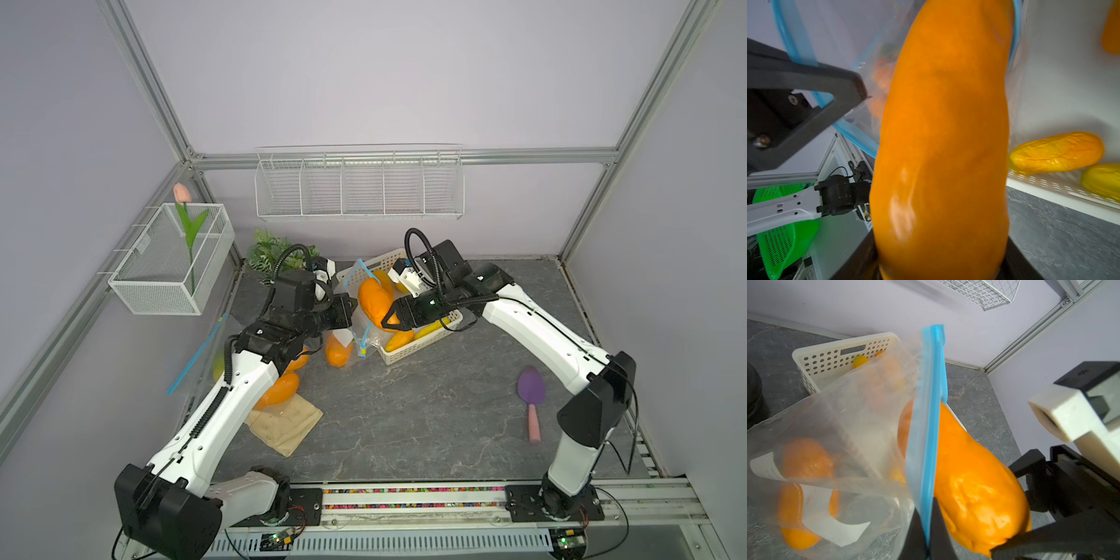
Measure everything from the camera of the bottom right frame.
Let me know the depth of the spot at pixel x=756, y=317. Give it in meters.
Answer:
Somewhere near 0.326 m.
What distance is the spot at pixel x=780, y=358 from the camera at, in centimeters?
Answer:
32.0 cm, roughly.
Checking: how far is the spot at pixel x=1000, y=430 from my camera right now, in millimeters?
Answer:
It's 698 mm away.
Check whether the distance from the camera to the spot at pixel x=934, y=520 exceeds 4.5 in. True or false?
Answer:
False.
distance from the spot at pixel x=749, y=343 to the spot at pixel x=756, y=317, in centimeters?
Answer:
7.6 cm
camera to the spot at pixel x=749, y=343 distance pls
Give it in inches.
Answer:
I'd estimate 11.8 in.
